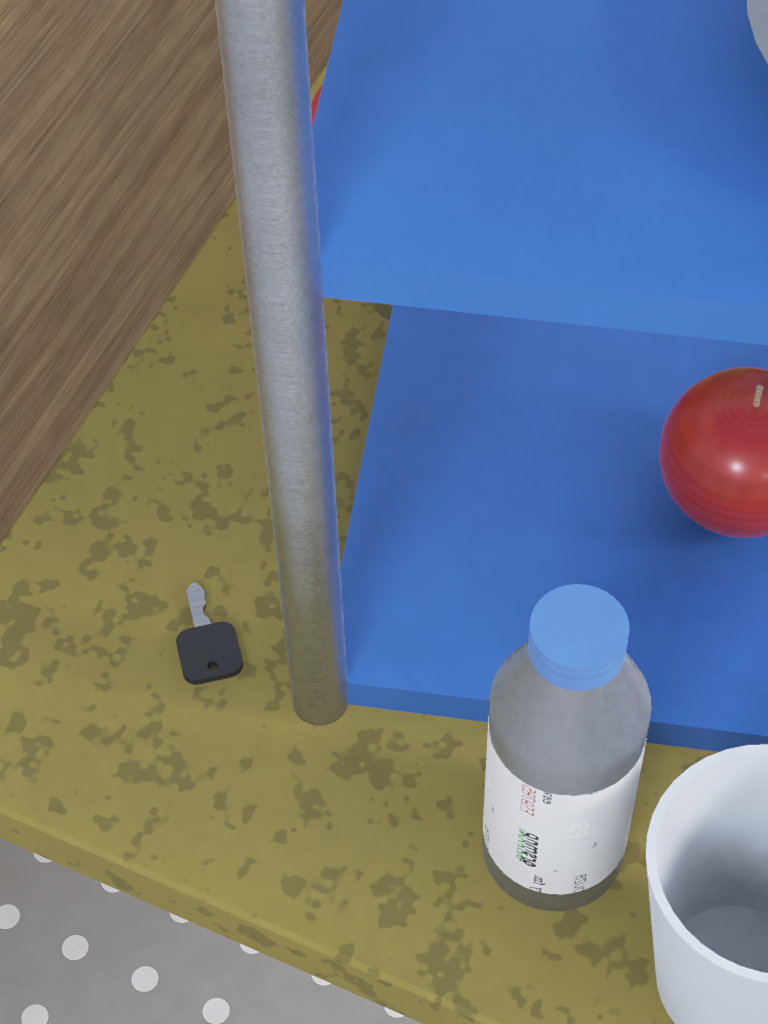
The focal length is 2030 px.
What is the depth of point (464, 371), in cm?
84.2
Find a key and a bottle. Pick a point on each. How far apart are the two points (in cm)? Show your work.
Key: at (207, 645), depth ≈ 78.4 cm
Bottle: at (564, 752), depth ≈ 63.2 cm
Gap in the image plane ≈ 12.7 cm
Depth gap = 78.4 - 63.2 = 15.2 cm
Distance = sqrt(gap in the image plane^2 + depth gap^2) = sqrt(12.7^2 + 15.2^2) = 19.8 cm
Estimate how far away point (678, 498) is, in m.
0.772
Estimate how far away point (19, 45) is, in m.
1.218
